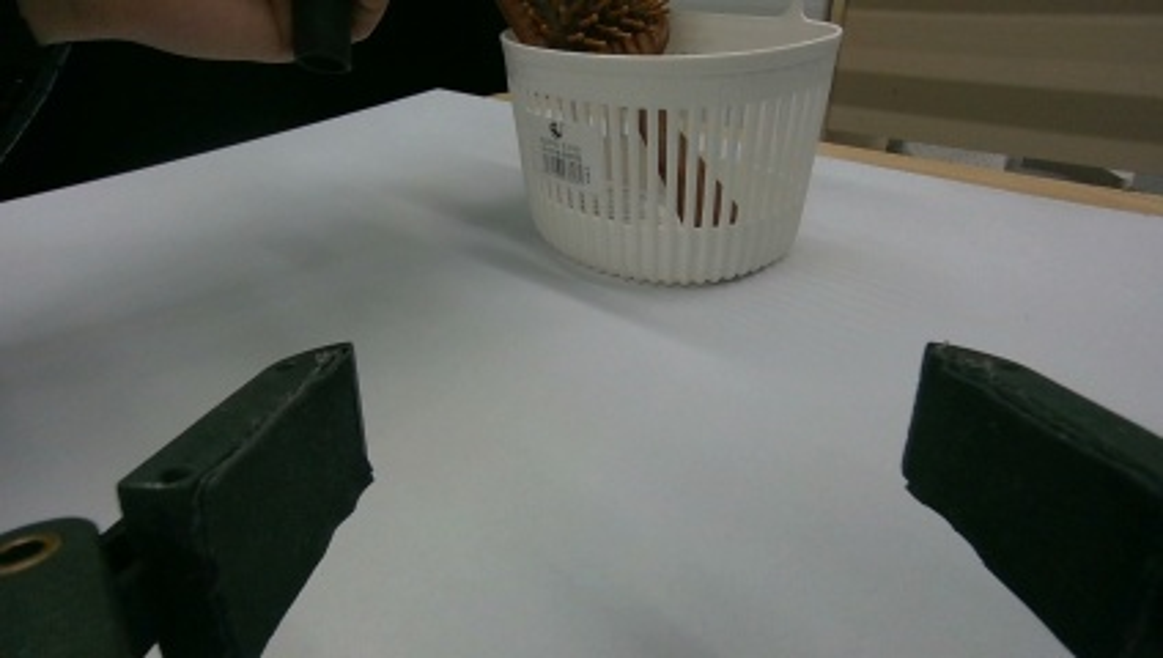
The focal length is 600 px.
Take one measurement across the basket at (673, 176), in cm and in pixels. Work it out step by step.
Real size ≈ 13.5 cm
Edges: (519, 142), (816, 142)
Apparent size = 816 − 519 = 297 px
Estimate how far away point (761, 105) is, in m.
0.233
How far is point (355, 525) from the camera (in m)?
0.177
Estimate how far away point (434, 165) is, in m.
0.445
